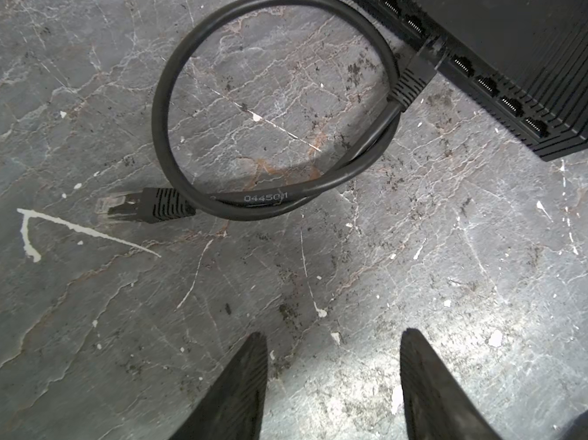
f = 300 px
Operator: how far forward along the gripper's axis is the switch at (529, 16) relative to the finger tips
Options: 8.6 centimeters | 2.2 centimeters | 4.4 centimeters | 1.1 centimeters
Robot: 8.6 centimeters
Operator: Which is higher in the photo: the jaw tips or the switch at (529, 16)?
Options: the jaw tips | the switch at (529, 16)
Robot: the switch at (529, 16)
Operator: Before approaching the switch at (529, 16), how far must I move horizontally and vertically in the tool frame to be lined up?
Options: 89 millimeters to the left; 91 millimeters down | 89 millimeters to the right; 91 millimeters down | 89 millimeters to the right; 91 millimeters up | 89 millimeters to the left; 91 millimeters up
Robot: 89 millimeters to the right; 91 millimeters up
